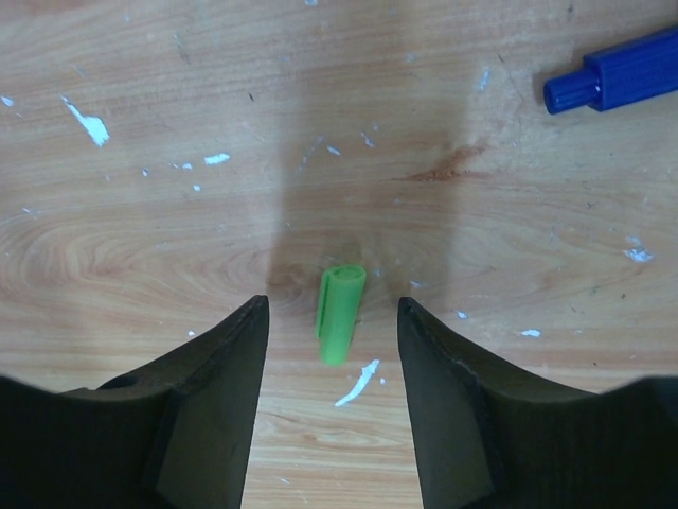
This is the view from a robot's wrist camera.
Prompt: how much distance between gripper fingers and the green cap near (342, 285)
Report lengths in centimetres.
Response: 1.6 cm

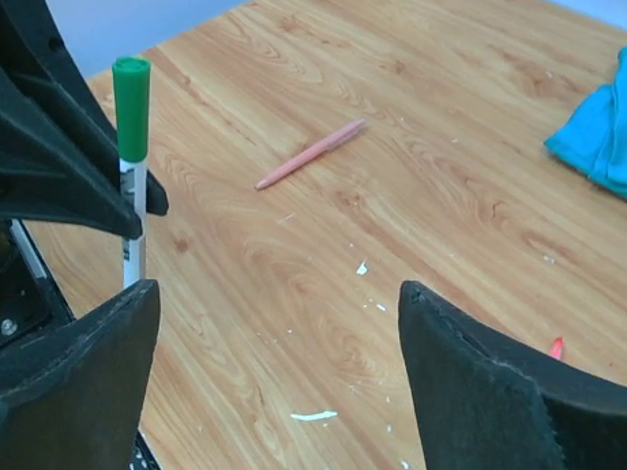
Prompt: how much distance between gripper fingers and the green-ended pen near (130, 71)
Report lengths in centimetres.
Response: 8.2 cm

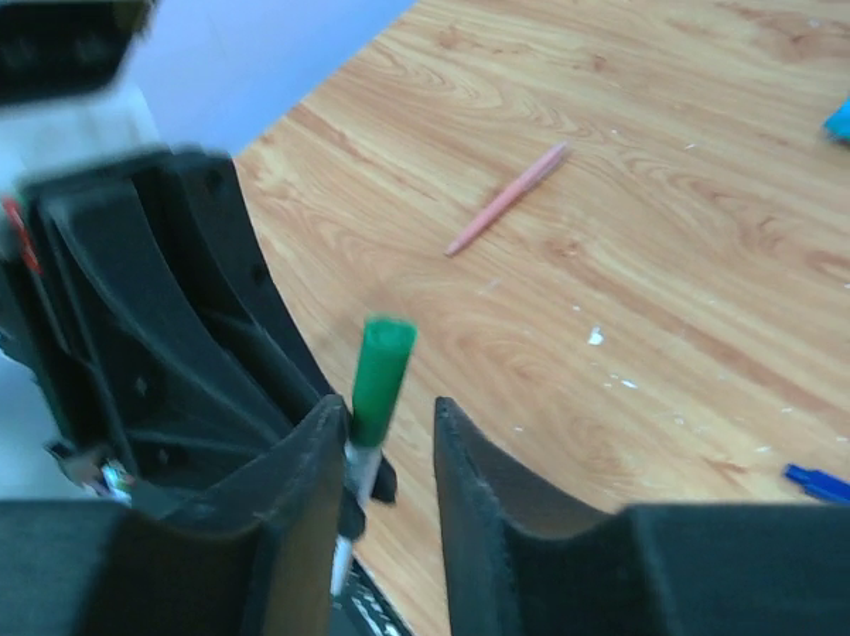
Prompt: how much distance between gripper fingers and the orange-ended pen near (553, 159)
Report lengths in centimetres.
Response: 39.7 cm

